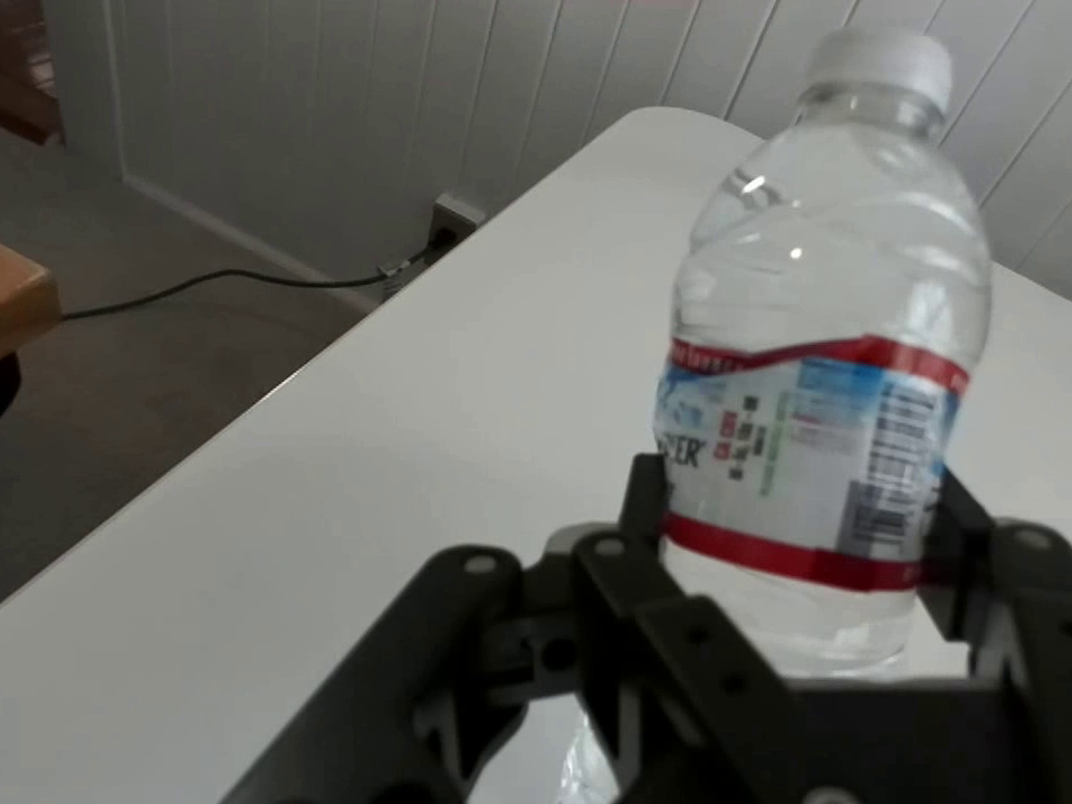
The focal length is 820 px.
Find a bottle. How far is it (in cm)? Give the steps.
Pixel: (833, 277)
Endpoints: (673, 307), (965, 384)
Apparent size = sqrt((965 - 673)**2 + (384 - 307)**2) = 302 px
Physical size ~ 5.5 cm
Depth = focal length * physical size / apparent size = 820 * 5.5 / 302 = 14.9 cm
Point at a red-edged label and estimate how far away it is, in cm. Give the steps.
Pixel: (868, 350)
Endpoints: (671, 346), (964, 369)
Apparent size = sqrt((964 - 671)**2 + (369 - 346)**2) = 294 px
Physical size ~ 5.3 cm
Depth = focal length * physical size / apparent size = 820 * 5.3 / 294 = 14.8 cm
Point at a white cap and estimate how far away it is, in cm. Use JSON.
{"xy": [892, 57], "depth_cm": 15.7}
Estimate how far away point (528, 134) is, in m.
1.154
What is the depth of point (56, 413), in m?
1.112
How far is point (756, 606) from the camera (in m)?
0.144
